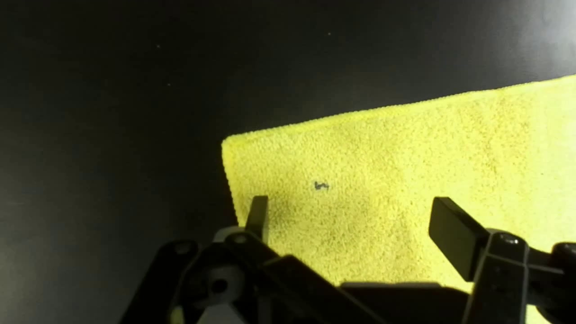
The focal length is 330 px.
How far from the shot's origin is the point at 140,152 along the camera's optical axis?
15.3 centimetres

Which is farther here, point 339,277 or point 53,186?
point 339,277

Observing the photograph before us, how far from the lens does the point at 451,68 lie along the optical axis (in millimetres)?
202

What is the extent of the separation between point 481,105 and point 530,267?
13.2 centimetres

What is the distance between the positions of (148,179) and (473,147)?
0.189 meters

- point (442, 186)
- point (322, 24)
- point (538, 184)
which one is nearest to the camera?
point (322, 24)

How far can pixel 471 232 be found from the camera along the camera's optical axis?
0.420 feet

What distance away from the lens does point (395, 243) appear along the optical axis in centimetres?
19.2

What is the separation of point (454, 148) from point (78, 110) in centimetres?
20.2

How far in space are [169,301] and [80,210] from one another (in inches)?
3.48

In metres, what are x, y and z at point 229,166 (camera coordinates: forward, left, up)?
(0.165, 0.030, -0.001)

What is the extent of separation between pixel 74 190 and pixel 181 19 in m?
0.092

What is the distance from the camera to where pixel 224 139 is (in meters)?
0.164

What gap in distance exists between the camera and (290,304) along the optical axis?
8.3 centimetres

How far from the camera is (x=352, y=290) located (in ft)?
0.303

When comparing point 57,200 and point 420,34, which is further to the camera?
point 420,34

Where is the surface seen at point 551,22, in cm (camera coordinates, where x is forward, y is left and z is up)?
(22.4, -17.7, 9.5)

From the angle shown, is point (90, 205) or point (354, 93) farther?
point (354, 93)

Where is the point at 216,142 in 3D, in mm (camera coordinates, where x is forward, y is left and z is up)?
(163, 36, 10)

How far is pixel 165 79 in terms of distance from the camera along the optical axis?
155 millimetres

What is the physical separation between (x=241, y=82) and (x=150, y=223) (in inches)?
3.20

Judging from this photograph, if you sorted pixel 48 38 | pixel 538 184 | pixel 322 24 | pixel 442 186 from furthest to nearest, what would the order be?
1. pixel 538 184
2. pixel 442 186
3. pixel 322 24
4. pixel 48 38

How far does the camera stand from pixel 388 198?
7.47 inches
